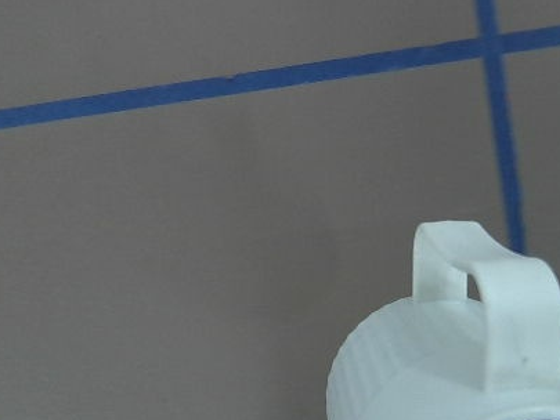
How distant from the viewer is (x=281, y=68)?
326mm

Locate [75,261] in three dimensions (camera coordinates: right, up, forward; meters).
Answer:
(-0.106, -0.027, 0.342)

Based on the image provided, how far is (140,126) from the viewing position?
1.095 ft

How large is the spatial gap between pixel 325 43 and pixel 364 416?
0.673 feet

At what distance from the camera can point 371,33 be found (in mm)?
321

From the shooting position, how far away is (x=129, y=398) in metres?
0.343

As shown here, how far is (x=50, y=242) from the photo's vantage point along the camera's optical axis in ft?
1.122

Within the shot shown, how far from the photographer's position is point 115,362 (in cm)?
34.3

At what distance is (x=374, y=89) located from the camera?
1.057 feet

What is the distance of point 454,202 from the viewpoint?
32.2 cm

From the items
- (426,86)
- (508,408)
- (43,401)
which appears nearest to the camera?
(508,408)

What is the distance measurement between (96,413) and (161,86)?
0.176 metres

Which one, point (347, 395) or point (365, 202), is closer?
point (347, 395)

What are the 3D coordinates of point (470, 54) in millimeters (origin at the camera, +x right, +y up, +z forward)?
(95, 78, 318)

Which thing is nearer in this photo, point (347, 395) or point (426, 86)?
point (347, 395)

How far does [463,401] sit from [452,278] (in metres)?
0.053

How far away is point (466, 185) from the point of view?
12.63 inches

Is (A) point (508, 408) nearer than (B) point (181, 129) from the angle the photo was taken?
Yes

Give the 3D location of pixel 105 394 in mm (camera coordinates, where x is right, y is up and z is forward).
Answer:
(-92, -98, 344)

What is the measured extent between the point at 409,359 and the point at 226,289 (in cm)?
17.1

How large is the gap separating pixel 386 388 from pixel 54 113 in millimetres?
240

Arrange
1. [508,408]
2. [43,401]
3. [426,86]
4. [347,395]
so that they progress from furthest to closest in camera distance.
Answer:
[43,401], [426,86], [347,395], [508,408]

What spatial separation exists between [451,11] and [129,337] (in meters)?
0.234
